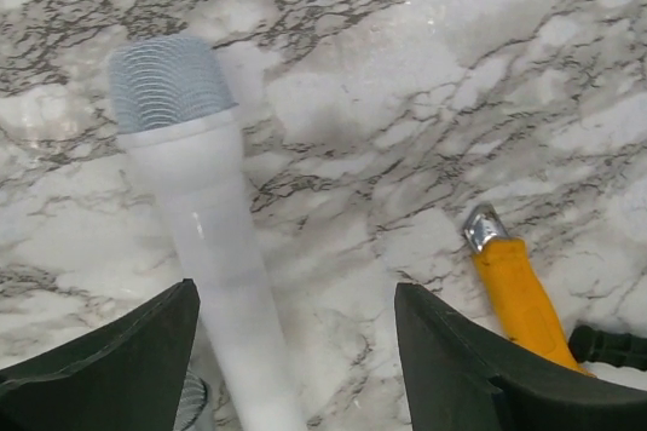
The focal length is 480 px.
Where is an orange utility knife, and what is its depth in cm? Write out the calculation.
Pixel: (523, 305)
Edge pixels: (493, 308), (541, 285)
Span in pixels = sqrt((541 - 493)^2 + (308 - 285)^2) = 53 px
Actual span ≈ 2.8 cm
Distance = focal length * actual span / span in pixels = 480 * 2.8 / 53 = 25.4 cm
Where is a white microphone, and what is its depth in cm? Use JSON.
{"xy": [173, 102], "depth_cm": 17.2}
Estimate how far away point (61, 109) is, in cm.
20.0
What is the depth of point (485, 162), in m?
0.246
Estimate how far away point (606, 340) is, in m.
0.281
